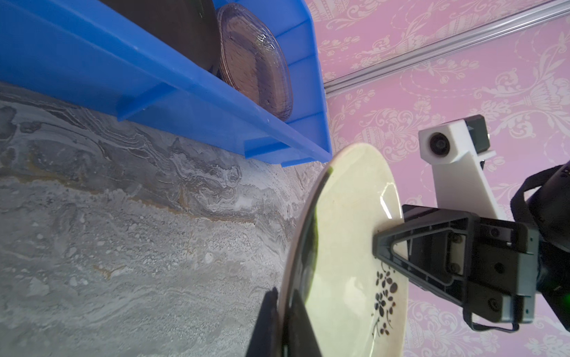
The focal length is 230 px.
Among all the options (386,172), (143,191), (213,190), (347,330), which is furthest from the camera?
(213,190)

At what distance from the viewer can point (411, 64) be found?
715 mm

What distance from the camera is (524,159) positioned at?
0.598 m

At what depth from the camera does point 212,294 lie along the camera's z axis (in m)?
0.235

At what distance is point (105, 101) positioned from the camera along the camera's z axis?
0.155 m

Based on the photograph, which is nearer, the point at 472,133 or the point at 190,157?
the point at 472,133

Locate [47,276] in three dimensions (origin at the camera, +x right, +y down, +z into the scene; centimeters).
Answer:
(-13.7, 5.3, 13.5)

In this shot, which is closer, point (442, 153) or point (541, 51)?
point (442, 153)

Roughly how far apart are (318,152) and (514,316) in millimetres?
214

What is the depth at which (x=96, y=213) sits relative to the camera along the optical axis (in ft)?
0.523

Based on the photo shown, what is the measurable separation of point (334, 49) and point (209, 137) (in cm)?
56.0

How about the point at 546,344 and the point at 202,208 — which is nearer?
the point at 202,208

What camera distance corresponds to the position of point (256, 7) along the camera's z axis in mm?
348

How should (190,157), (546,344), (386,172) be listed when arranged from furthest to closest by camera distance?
(546,344)
(190,157)
(386,172)

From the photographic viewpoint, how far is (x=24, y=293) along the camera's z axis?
126 millimetres

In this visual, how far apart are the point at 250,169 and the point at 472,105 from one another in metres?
0.694

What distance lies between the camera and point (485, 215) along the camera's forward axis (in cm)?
19.5

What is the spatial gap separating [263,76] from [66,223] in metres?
0.286

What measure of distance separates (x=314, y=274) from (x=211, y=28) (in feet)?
0.770

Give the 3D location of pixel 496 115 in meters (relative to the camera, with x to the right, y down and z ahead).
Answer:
(0.579, -0.162, 0.627)

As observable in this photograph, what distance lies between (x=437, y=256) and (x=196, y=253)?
0.212 meters

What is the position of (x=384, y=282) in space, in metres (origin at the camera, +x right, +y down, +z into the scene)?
(0.076, 0.073, 0.179)

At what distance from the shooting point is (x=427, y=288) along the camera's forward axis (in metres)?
0.179
